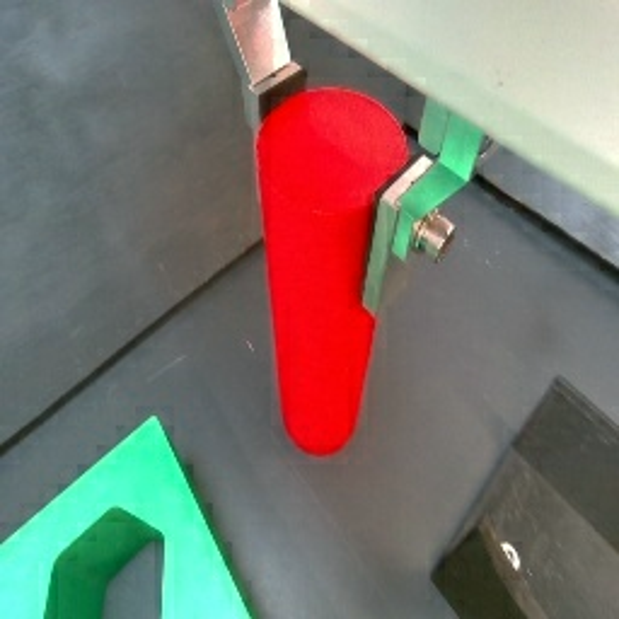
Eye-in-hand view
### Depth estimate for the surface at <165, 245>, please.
approximately 27.6 centimetres

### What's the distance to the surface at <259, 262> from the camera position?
approximately 30.9 centimetres

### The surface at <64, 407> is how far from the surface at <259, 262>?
approximately 15.9 centimetres

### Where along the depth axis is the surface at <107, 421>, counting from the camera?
approximately 24.9 centimetres

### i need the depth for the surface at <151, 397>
approximately 25.6 centimetres

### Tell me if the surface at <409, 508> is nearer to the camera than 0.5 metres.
yes

